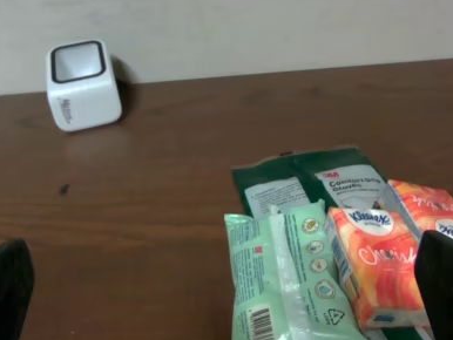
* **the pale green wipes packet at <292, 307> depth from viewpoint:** 23.4 cm.
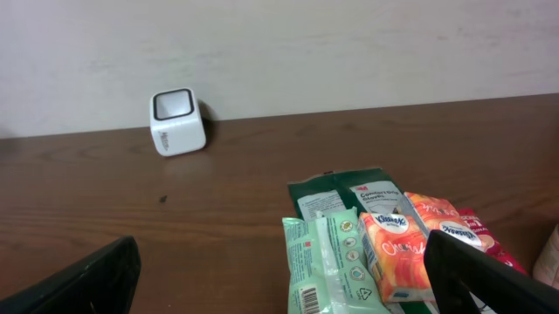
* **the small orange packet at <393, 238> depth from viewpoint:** 24.6 cm.
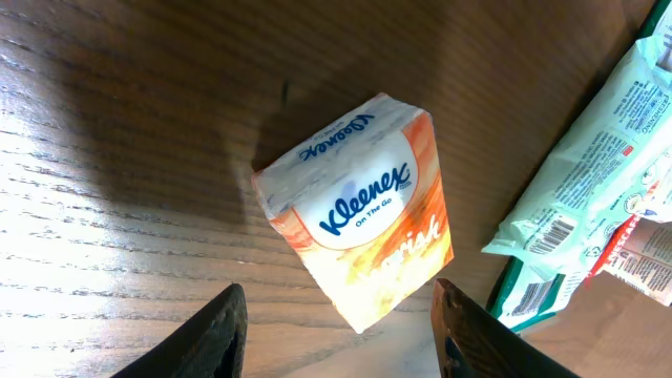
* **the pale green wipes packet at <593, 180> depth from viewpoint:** 17.8 cm.
